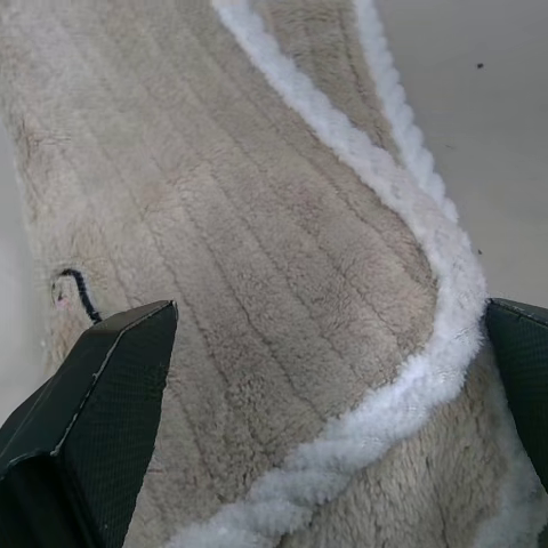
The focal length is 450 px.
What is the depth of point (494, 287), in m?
0.09
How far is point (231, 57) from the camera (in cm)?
13.1
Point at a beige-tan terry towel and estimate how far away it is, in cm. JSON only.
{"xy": [268, 263], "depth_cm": 10.3}
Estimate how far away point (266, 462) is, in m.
0.09
